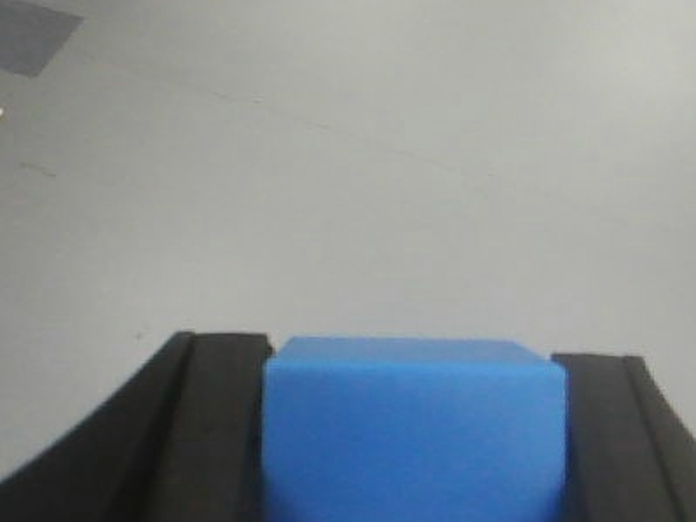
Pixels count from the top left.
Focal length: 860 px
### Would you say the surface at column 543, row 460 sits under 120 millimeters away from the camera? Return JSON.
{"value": true}

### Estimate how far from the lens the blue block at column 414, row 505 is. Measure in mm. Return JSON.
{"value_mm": 93}

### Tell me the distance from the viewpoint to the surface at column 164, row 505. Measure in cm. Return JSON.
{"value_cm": 8.1}

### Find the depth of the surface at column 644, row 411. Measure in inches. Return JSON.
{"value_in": 3.8}

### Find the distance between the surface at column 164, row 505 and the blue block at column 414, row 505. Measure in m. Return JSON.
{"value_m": 0.027}

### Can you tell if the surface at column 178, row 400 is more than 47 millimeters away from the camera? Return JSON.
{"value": true}

